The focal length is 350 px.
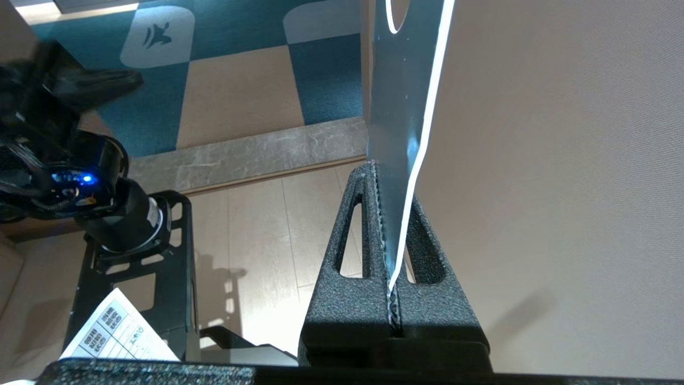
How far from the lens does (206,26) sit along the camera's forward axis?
2.007 m

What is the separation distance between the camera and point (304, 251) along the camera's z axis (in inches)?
42.82

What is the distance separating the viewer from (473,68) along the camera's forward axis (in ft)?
1.430

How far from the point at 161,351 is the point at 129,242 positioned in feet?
0.726

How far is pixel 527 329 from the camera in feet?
1.492

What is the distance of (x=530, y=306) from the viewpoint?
434mm

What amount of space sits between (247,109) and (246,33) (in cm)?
67.5

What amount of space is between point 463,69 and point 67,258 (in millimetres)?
1279

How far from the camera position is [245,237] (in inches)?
44.82

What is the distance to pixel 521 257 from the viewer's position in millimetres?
430

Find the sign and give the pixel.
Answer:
(401, 106)

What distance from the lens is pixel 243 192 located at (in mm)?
1247

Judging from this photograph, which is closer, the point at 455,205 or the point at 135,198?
the point at 135,198

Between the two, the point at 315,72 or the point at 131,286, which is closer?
the point at 131,286

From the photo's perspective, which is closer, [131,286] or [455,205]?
[131,286]

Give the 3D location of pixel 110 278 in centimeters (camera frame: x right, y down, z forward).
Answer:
(-31.5, 11.6, 46.6)

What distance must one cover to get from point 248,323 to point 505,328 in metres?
0.702

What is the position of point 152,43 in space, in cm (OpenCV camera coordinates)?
(-108.2, -85.4, 195.3)
